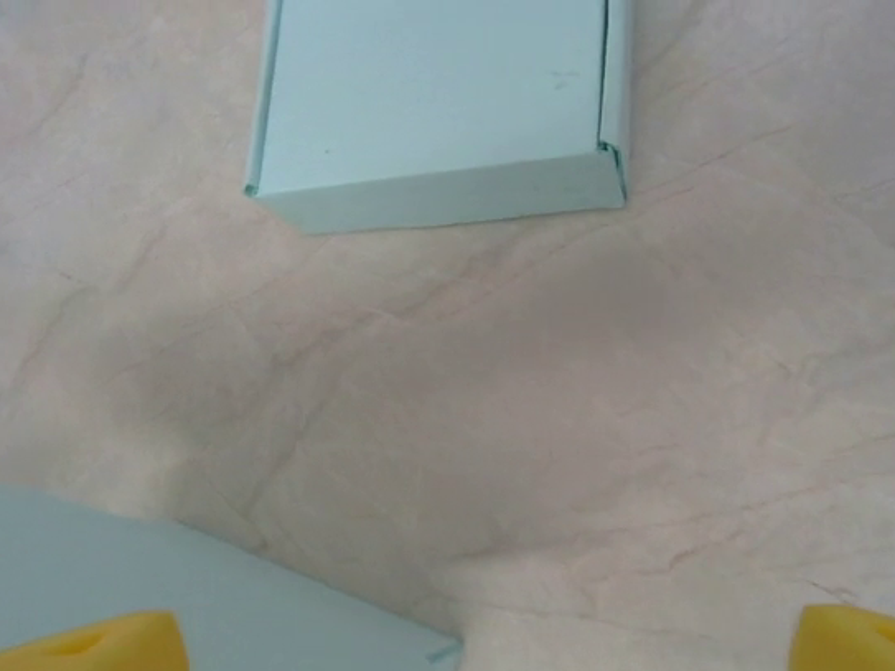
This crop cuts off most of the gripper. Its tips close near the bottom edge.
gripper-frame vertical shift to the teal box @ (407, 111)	up: 6.2 cm
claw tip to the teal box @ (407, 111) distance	21.2 cm
